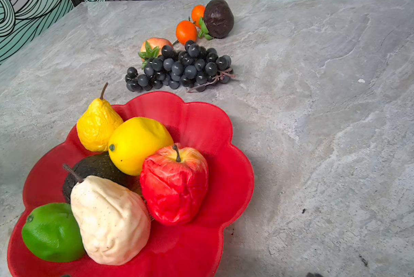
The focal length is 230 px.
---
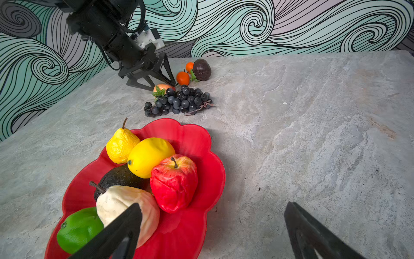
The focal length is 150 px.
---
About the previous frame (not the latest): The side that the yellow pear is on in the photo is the left.
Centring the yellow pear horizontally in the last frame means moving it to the right.
